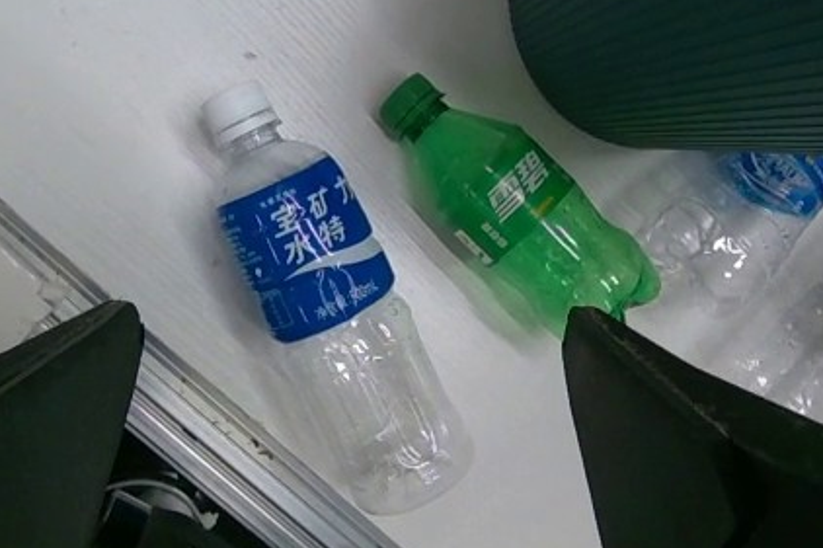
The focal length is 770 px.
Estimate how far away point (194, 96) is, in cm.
37.8
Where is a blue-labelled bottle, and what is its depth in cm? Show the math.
Position in the image: (314, 266)
Edges: (233, 87), (423, 503)
Apparent span = √((423 - 233)² + (503 - 87)²) = 457 px
Physical span ≈ 20.9 cm
Depth = focal length · physical span / apparent span = 770 · 20.9 / 457 = 35.2 cm
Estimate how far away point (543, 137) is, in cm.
41.9
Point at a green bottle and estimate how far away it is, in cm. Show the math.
Position in the image: (531, 229)
Edges: (467, 250), (556, 162)
Apparent span = √((556 - 467)² + (250 - 162)²) = 125 px
Physical span ≈ 6.0 cm
Depth = focal length · physical span / apparent span = 770 · 6.0 / 125 = 37.0 cm
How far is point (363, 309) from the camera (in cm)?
34.1
